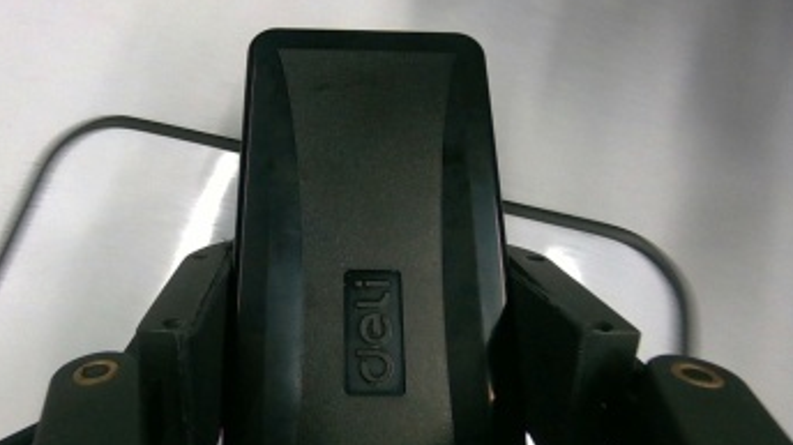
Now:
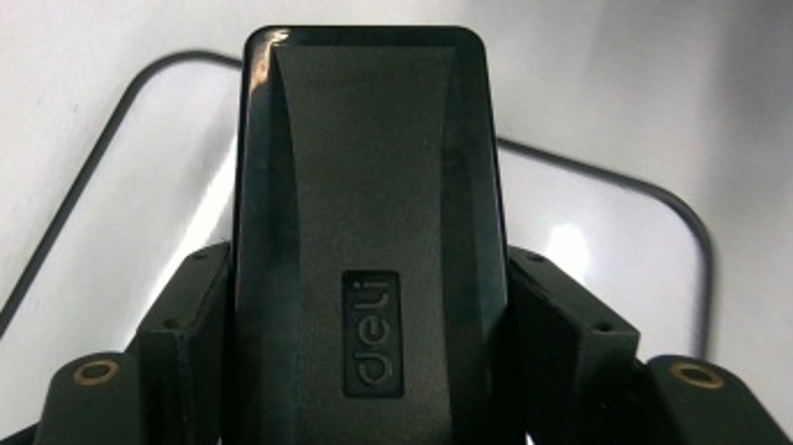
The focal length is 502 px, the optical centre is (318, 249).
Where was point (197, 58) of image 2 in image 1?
[119, 122]
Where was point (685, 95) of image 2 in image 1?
[654, 113]
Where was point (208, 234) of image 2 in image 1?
[138, 320]
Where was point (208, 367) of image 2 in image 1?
on the gripper
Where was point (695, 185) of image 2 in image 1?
[668, 218]
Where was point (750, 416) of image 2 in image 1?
on the gripper
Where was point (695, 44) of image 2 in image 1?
[663, 53]
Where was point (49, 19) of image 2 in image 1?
out of view
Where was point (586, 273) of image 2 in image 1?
hidden
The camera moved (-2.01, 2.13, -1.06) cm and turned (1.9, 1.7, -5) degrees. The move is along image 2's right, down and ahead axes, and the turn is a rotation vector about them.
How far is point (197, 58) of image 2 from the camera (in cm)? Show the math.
Match in image 1: (119, 122)
Lens distortion: small
Corrected for the turn = (119, 122) rotated by (-1.9, -1.7, 5) degrees = (115, 121)
Parallax in x = 115 - 197 = -82 px
Pixels from centre = 115 - 318 = -203 px
Depth = (focal length * move right - pixels from centre * move ahead) / parallax = (502 * (-2.01) - (-203) * (-1.06)) / (-82) = (-1009.02 - 215.18) / (-82) = -1224.2 / (-82) = 14.9 cm
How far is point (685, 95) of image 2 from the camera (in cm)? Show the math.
Match in image 1: (654, 113)
Lens distortion: small
Corrected for the turn = (654, 113) rotated by (-1.9, -1.7, 5) degrees = (640, 161)
Parallax in y = 161 - 95 = 66 px
Pixels from centre = 161 - 249 = -88 px
Depth = (focal length * move down - pixels from centre * move ahead) / parallax = (502 * 2.13 - (-88) * (-1.06)) / 66 = (1069.26 - 93.28) / 66 = 975.98 / 66 = 14.8 cm
